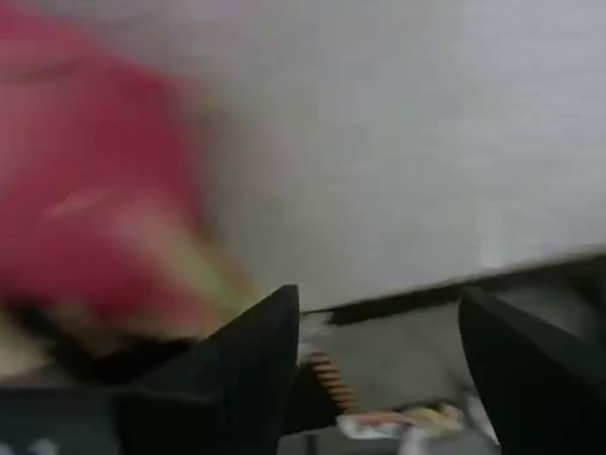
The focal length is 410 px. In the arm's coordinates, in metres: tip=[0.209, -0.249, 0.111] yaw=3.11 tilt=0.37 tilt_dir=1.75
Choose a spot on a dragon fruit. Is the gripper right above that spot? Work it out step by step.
Dragon fruit: at (62, 216)
Spot straight below the gripper: (344, 114)
Error right in the picture ≈ -0.097 m
Error up in the picture ≈ 0.006 m, ignoring height (the point only appears below the landing spot because of the viewpoint)
Picture right, in the arm's axes = (cos(yaw), sin(yaw)) = (cos(3.11), sin(3.11)) = (-1.000, 0.032)
Picture up, in the arm's axes = (-sin(yaw), cos(yaw)) = (-0.032, -1.000)
Move = error right × picture right + error up × picture up = -0.097 × (-1.000, 0.032) + 0.006 × (-0.032, -1.000) = (0.097, -0.009) m
Goal = tip + move = (0.209, -0.249) + (0.097, -0.009) = (0.306, -0.258) m
Distance to move = √(0.097² + (-0.009)²) = 0.097 m
Lined up (within 0.02 m)? 0.097 ≥ 0.02, so no
